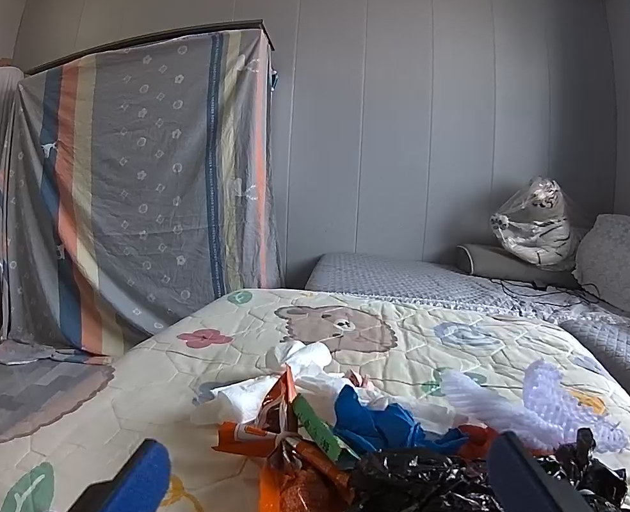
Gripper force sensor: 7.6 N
How far away does the spot at pixel [582, 131] sit from the point where this was shot?
205 cm.

The black plastic bag at [429, 502] or the spot at pixel [253, 10], farther from camera?
The spot at pixel [253, 10].

Tell me how far into the scene the spot at pixel [479, 196] sits, measured from the camera.
218 cm.

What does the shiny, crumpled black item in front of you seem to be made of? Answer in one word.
Plastic

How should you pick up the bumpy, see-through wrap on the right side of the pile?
Pinch a fold of it gently and lift slowly, since it is light and soft and could squash or slip.

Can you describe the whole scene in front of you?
You are facing a bed with a cream quilted cover decorated with a bear and flowers, and a pile of crumpled wrappers and other loose items lies on it. Behind it are a grey panelled wall, a striped cloth draped over something tall on the left, and another padded surface on the right with a plush toy wrapped in clear plastic.

How far would I have to move to get from the black plastic bag at [429, 502] to the spot at pixel [479, 196] in a straight line?
226 cm.

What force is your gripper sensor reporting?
My gripper force sensor is reporting 7.6 N.

